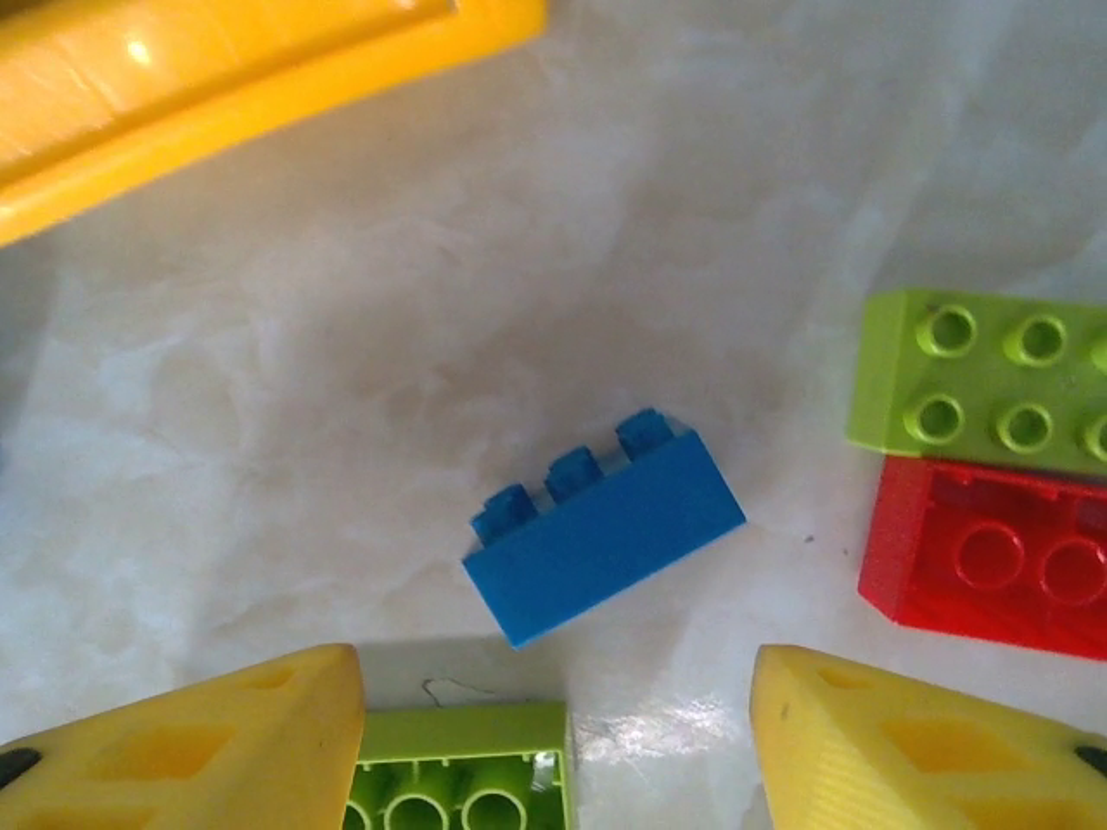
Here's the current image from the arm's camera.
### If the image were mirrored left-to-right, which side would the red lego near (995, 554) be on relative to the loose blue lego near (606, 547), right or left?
left

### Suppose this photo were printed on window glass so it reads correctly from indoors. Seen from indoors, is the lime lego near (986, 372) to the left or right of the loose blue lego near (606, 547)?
right

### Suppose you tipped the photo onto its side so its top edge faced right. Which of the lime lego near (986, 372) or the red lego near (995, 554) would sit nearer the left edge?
the red lego

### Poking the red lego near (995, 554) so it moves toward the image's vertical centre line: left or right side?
right

